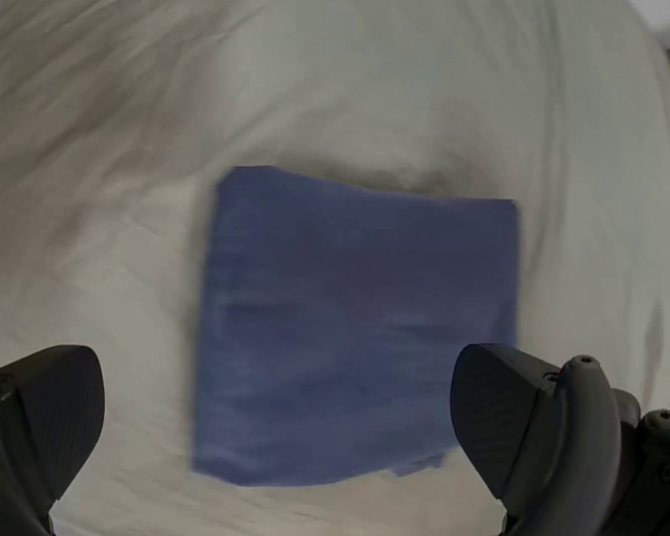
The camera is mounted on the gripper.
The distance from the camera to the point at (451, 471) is 26.3 centimetres.
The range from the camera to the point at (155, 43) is 18.5 centimetres.
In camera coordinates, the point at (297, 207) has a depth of 19.6 centimetres.
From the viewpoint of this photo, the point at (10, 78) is 14.9 centimetres away.
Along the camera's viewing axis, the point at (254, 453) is 20.0 centimetres out.
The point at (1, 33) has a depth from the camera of 14.0 centimetres.
